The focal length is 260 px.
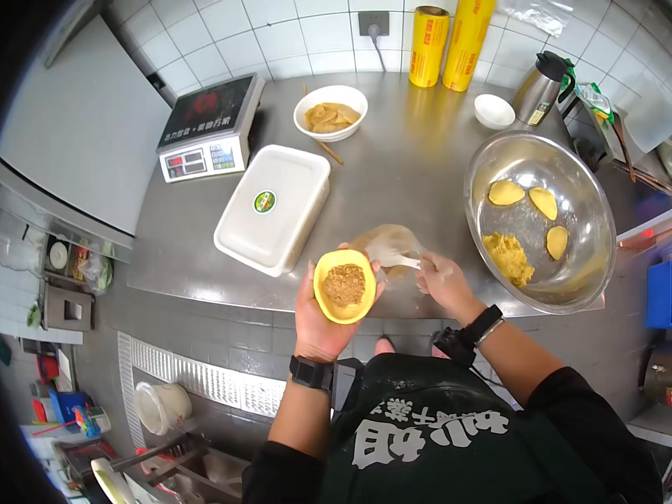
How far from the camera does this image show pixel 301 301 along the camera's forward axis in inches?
12.60

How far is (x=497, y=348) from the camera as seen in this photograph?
0.903ft

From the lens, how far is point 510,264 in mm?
435

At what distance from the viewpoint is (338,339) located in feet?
1.048

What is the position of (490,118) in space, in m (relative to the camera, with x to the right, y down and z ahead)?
(0.407, -0.375, 0.547)

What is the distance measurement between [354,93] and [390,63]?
0.243 m

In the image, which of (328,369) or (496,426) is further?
(328,369)

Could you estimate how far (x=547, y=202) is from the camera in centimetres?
47.9

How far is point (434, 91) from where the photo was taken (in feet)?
2.233

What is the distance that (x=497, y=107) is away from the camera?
1.751 ft

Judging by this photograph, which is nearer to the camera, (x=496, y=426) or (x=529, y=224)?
(x=496, y=426)

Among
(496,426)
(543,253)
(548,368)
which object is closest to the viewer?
(496,426)

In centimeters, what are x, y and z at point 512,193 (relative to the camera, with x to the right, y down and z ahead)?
(41.9, -14.6, 50.6)

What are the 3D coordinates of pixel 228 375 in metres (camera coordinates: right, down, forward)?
(-0.677, 0.725, 1.342)

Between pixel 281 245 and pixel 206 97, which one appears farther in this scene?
pixel 206 97

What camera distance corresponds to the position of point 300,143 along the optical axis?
2.345 feet

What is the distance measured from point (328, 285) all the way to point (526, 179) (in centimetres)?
48.2

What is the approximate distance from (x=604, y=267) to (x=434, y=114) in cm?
67.0

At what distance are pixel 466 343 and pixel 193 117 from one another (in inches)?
34.63

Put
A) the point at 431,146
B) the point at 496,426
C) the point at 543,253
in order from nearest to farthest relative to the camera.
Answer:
1. the point at 496,426
2. the point at 543,253
3. the point at 431,146

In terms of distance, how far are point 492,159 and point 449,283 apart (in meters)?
0.337

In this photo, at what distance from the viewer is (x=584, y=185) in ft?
1.270

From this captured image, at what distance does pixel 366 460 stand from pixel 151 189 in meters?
0.994
